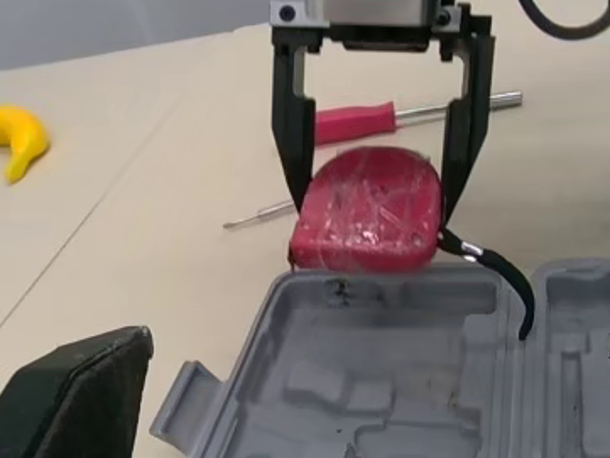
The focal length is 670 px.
<question>Can you measure the surface at (48, 151) to the red-handled screwdriver at (374, 122)? A rough figure will do.</question>
<answer>342 mm.</answer>
<question>The red-handled screwdriver at (374, 122) or the surface at (48, 151): which one is farther away from the camera?</question>
<answer>The surface at (48, 151).</answer>
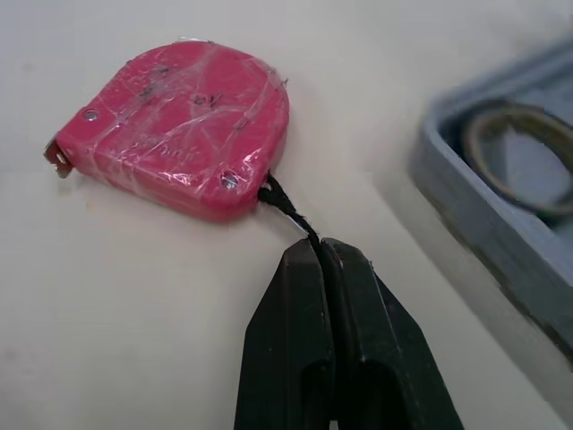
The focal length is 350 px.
<question>Can you measure the surface at (517, 400) to the pink tape measure at (183, 148)? A rough figure will do.</question>
<answer>108 mm.</answer>
<question>The surface at (306, 314) or the pink tape measure at (183, 148): which one is farther away from the camera?</question>
<answer>The pink tape measure at (183, 148).</answer>
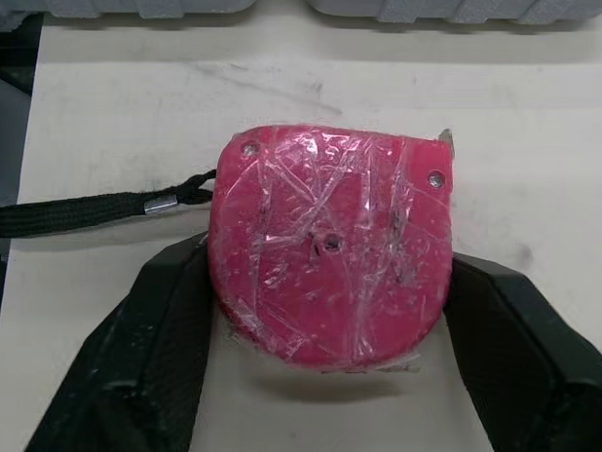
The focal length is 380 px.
<question>Can you measure the surface at (376, 42) to the tape measure at (329, 245)? A rough figure will do.</question>
<answer>80 mm.</answer>
<question>The tape measure at (329, 245) or the surface at (376, 42): which one is farther away from the camera?</question>
<answer>The surface at (376, 42).</answer>
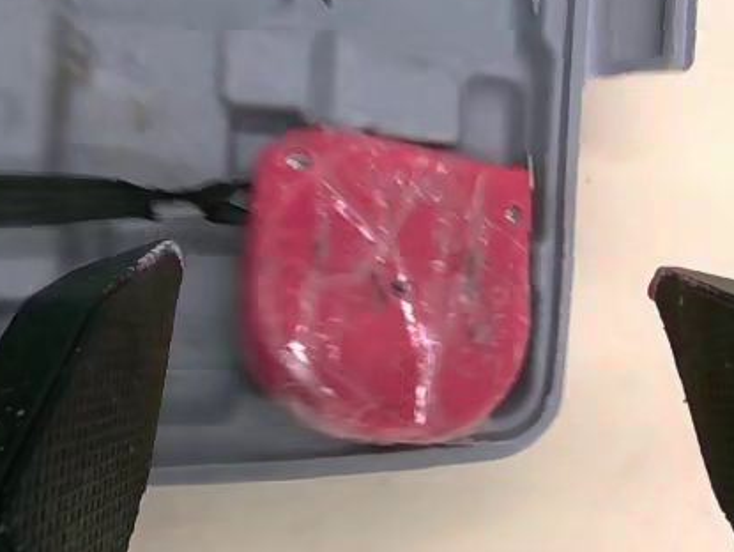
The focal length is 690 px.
<question>Can you measure the tape measure at (389, 308) to the surface at (443, 96)? A rough figure will do.</question>
<answer>45 mm.</answer>
<question>The surface at (158, 315) or the surface at (282, 321): which one is farther away from the camera?</question>
<answer>The surface at (282, 321).</answer>
